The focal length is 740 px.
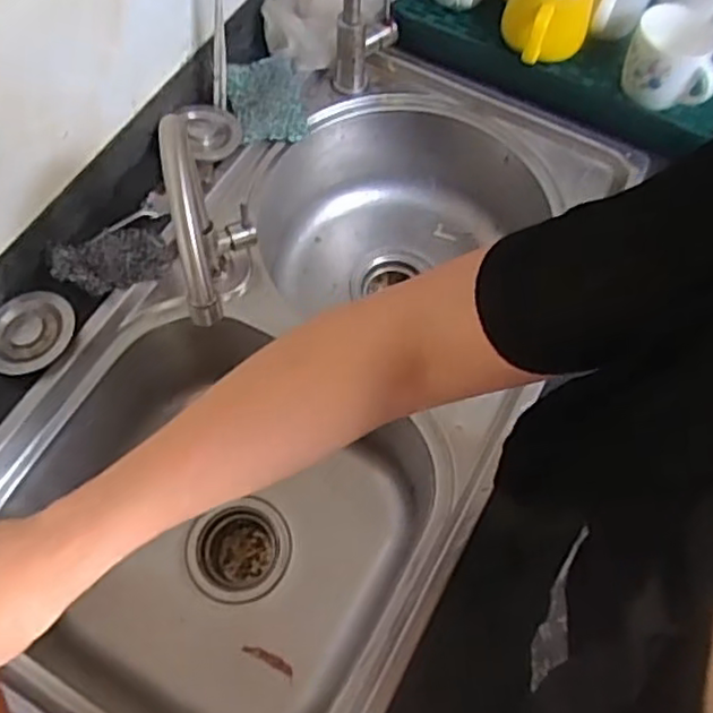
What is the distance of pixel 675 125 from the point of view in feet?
2.594

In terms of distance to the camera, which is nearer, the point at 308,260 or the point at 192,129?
the point at 192,129

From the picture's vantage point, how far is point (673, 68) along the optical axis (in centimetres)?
74.3

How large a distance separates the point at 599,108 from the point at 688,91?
9.1 centimetres

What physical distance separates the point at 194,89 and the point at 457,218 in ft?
1.165

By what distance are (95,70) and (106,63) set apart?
1.6 centimetres

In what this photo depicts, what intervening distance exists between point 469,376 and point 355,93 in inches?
22.38

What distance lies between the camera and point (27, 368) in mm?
669

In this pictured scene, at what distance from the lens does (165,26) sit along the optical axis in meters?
0.755

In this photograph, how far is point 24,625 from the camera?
0.378 metres

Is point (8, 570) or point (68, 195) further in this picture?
point (68, 195)

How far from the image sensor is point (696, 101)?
782 millimetres

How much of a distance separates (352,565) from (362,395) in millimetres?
536

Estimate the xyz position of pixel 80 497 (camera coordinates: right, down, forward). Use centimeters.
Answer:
(-14.2, 7.2, 38.7)

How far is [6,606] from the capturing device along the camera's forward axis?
373mm

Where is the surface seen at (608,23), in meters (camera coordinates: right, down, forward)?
(0.278, -0.369, 0.799)

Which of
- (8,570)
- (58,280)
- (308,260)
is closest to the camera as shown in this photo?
(8,570)

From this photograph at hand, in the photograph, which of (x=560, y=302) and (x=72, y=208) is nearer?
(x=560, y=302)

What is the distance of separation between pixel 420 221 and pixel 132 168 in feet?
1.195

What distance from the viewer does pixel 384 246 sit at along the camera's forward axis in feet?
3.107

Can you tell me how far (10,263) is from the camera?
2.263ft

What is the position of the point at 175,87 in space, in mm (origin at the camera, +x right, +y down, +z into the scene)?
(-193, -288, 779)

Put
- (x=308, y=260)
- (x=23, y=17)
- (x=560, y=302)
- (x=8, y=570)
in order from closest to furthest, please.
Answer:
(x=560, y=302) → (x=8, y=570) → (x=23, y=17) → (x=308, y=260)
